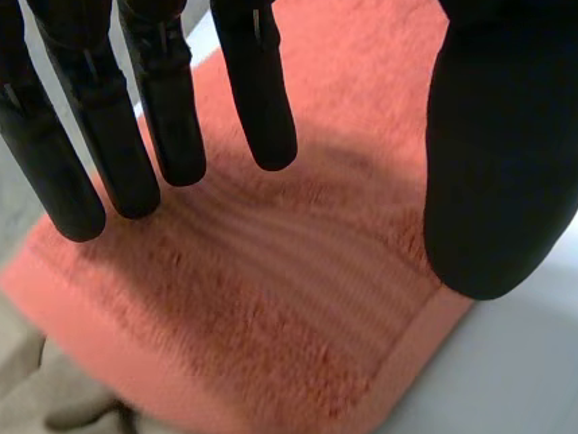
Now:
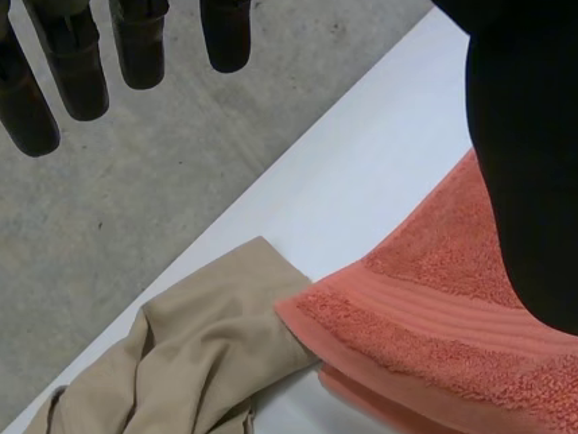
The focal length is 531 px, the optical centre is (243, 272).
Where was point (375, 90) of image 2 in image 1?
out of view
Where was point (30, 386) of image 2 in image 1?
out of view
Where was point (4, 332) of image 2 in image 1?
out of view
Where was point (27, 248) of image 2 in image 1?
out of view
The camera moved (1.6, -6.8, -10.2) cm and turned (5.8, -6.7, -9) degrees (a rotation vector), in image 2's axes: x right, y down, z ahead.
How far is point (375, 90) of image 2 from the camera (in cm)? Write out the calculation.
Same point in image 1: out of view, so can't triangulate
Depth ≈ 65.7 cm
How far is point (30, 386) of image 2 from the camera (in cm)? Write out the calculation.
Same point in image 1: out of view, so can't triangulate
Depth ≈ 67.4 cm
